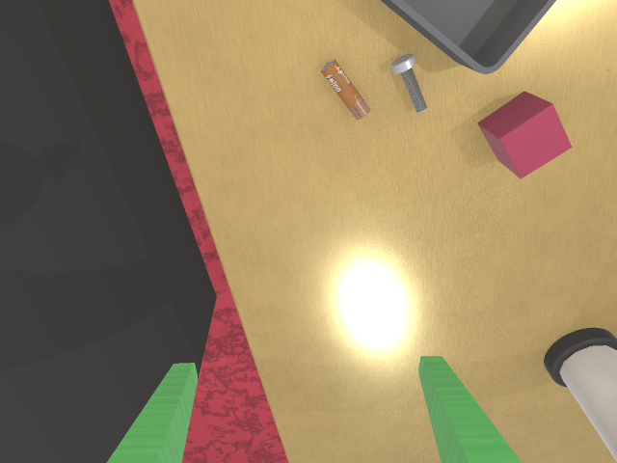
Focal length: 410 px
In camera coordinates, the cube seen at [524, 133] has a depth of 0.32 m.
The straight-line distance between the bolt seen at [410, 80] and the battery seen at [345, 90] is 0.05 m.
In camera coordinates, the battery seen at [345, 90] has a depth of 0.33 m.
